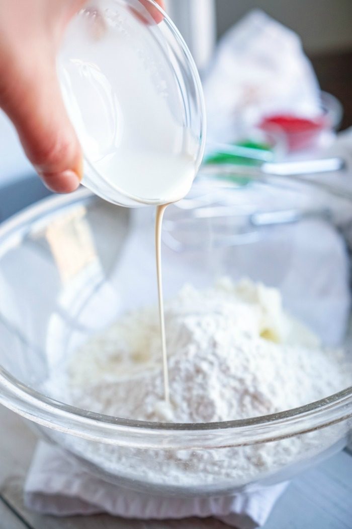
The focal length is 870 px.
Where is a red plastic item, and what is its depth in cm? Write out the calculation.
Location: (295, 128)
Edges: (260, 123), (320, 132)
Span in pixels = sqrt((320 - 260)^2 + (132 - 123)^2) = 61 px
Real span ≈ 6.5 cm
Distance from the camera = focal length * real span / span in pixels = 870 * 6.5 / 61 = 92.7 cm
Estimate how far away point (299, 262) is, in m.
0.70
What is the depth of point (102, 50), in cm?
50.9
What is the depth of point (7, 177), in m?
1.00
